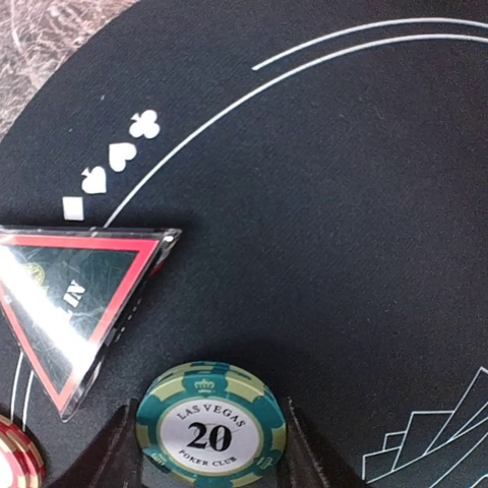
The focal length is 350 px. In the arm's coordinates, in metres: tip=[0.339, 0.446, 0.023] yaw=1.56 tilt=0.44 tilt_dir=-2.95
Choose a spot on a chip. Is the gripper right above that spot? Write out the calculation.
Chip: pixel (209, 424)
Spot straight below the gripper: (209, 421)
Offset right in the picture ≈ 0.001 m
Offset up in the picture ≈ 0.006 m
Picture right, in the arm's axes = (cos(yaw), sin(yaw)) = (cos(1.56), sin(1.56)) = (0.011, 1.000)
Picture up, in the arm's axes = (-sin(yaw), cos(yaw)) = (-1.000, 0.011)
Move = offset right * picture right + offset up * picture up = 0.001 * (0.011, 1.000) + 0.006 * (-1.000, 0.011) = (-0.006, 0.001) m
New position = tip + move = (0.339, 0.446) + (-0.006, 0.001) = (0.333, 0.447) m
Distance to move = sqrt((-0.006)^2 + 0.001^2) = 0.006 m
Lined up (within 0.02 m)? 0.006 < 0.02, so yes
